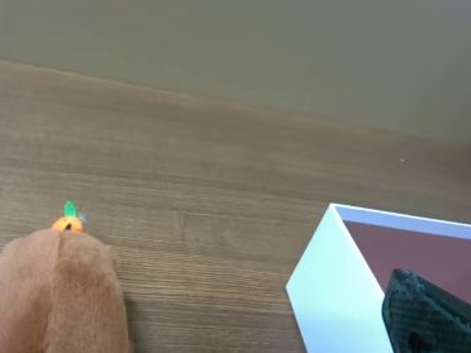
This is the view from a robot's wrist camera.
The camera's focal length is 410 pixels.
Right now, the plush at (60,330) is 4.5 inches from the gripper tips.
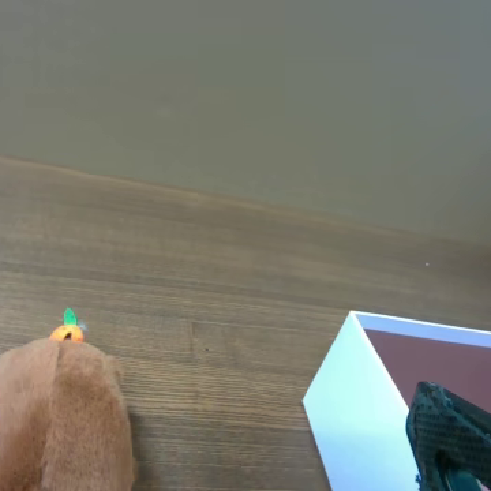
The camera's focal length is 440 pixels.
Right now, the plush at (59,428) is 4.6 inches from the gripper tips.
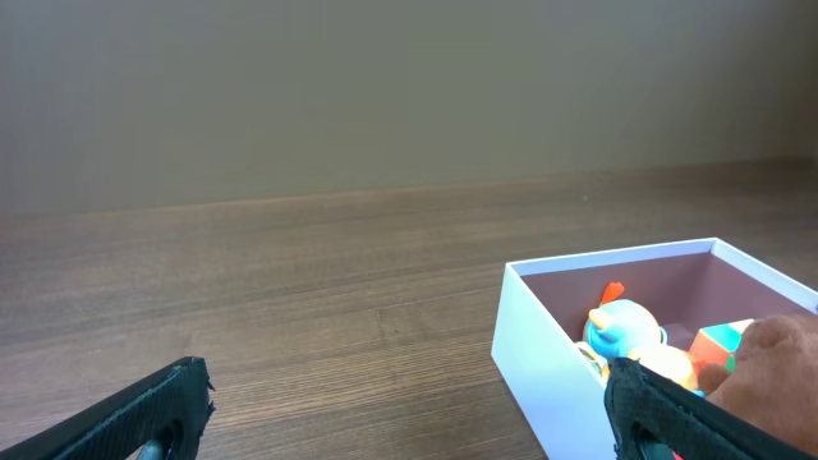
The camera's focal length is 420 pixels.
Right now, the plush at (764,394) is 8.9 inches from the gripper tips.
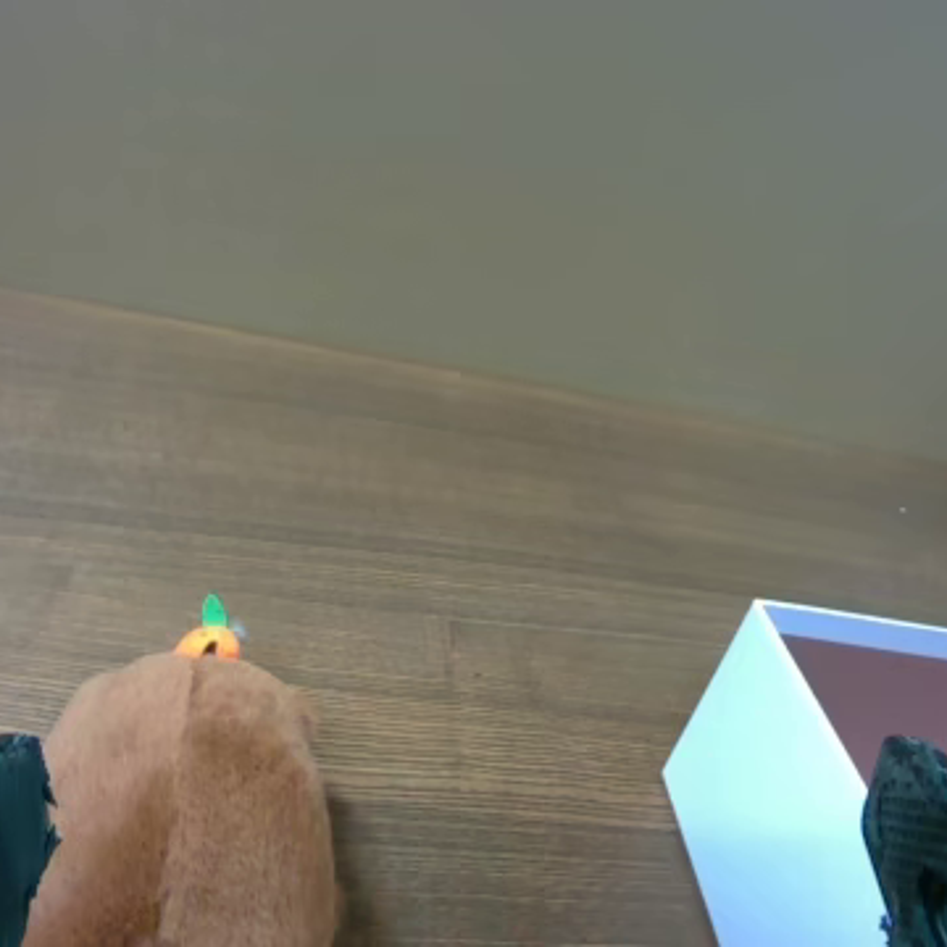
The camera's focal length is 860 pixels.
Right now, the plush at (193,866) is 4.5 inches from the gripper tips.
